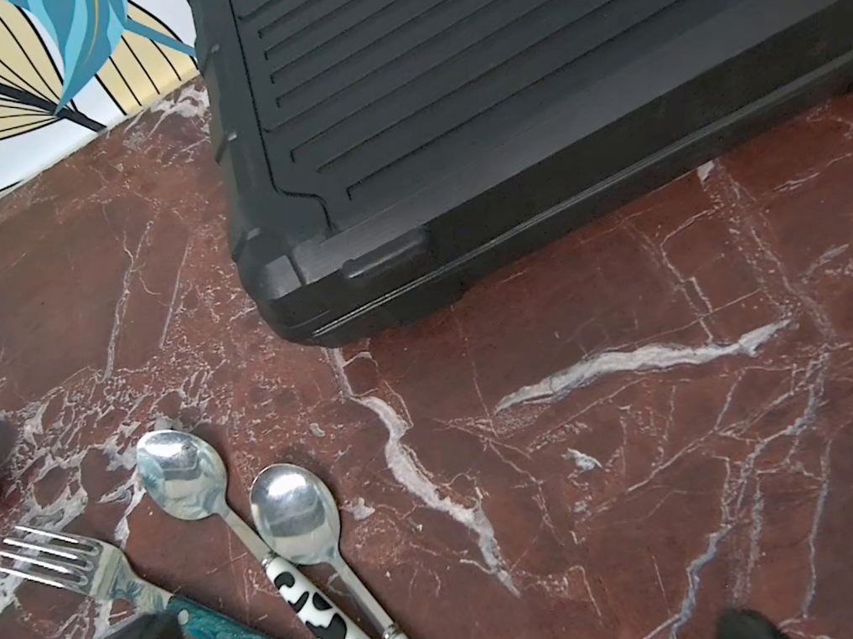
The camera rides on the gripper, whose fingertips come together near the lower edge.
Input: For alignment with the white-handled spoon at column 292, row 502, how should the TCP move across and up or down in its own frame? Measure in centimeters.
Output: 7.4 cm left; 10.6 cm down.
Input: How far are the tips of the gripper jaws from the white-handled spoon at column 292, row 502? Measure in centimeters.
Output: 19.2 cm.
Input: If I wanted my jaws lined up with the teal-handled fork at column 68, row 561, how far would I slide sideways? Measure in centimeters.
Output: 21.0 cm left.
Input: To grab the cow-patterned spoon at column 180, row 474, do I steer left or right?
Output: Left.
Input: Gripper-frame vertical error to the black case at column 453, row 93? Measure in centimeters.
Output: 6.0 cm up.
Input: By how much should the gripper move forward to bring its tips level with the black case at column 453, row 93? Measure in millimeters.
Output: 194 mm.
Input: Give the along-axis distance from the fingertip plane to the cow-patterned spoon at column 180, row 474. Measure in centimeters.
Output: 15.8 cm.
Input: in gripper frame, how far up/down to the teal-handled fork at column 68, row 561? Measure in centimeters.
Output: 16.5 cm down.
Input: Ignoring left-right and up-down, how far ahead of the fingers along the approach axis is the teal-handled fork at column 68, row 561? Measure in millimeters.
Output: 158 mm.
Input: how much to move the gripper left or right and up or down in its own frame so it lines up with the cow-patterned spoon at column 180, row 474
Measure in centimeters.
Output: 13.5 cm left; 10.6 cm down.
